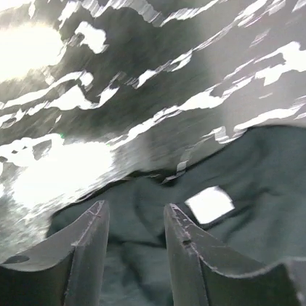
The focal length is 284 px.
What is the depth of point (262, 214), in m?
0.30
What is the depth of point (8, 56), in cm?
20.1
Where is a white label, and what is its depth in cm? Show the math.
Location: (210, 203)
Edge pixels: (194, 214), (227, 194)
Apparent size = √((227 - 194)² + (214 - 194)²) = 39 px
Actual size ≈ 3.7 cm
Distance from the camera = focal length × actual size / apparent size = 284 × 3.7 / 39 = 26.9 cm
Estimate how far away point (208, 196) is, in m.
0.28
